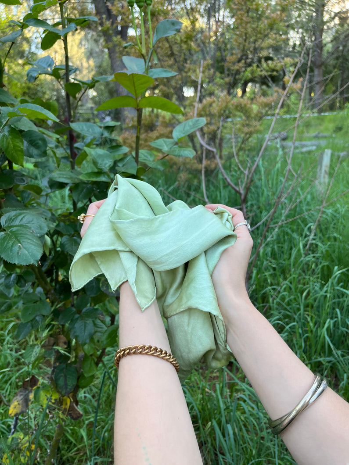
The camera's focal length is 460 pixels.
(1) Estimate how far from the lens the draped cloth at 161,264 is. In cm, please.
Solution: I'd say 51.5 centimetres.
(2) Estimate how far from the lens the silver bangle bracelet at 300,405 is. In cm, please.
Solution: I'd say 45.6 centimetres.
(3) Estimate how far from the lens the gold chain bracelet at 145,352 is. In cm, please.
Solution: I'd say 45.0 centimetres.
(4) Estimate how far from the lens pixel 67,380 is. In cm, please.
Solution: I'd say 64.5 centimetres.
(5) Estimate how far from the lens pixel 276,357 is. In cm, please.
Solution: I'd say 47.9 centimetres.
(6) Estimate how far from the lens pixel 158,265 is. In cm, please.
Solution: I'd say 51.5 centimetres.
